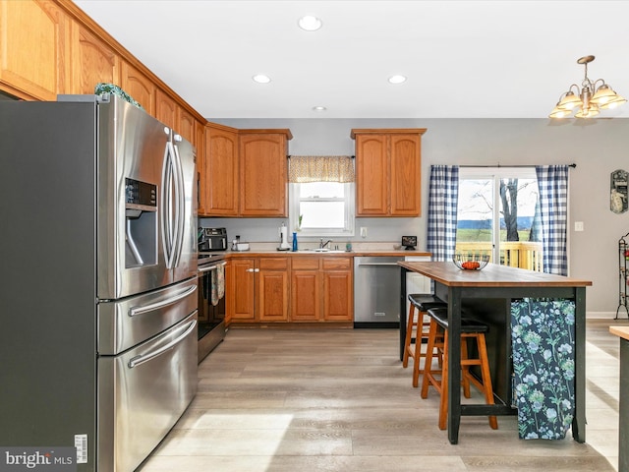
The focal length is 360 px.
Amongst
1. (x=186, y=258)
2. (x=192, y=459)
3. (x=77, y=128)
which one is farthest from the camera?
(x=186, y=258)

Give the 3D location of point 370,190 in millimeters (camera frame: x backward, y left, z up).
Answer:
(-4559, -708, 583)

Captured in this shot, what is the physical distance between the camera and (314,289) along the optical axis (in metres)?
4.27

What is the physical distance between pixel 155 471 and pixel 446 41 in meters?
3.42

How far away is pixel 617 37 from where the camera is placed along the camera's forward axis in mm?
2764

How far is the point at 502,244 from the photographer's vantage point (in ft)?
16.1

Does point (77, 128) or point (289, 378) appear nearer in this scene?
point (77, 128)

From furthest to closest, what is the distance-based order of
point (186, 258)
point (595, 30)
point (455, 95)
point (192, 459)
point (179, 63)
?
point (455, 95) > point (179, 63) > point (595, 30) > point (186, 258) > point (192, 459)

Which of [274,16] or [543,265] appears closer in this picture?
[274,16]

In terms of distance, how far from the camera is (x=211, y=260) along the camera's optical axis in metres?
3.45

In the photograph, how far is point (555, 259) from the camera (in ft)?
15.4

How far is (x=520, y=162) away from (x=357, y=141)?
227 cm

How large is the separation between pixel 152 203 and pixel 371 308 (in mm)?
3054

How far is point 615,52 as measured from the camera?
3.01 m

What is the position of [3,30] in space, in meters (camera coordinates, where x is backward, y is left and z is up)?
(-1.71, 1.49, 0.98)

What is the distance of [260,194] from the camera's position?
4.57m

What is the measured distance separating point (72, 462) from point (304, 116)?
13.6 feet

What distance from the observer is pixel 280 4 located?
2.38 meters

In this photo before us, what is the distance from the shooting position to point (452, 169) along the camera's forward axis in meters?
4.77

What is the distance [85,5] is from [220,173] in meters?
2.24

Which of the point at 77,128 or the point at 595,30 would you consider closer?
the point at 77,128

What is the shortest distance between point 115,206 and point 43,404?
0.90m

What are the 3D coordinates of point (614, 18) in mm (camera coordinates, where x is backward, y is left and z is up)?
(-2504, -2104, 1525)
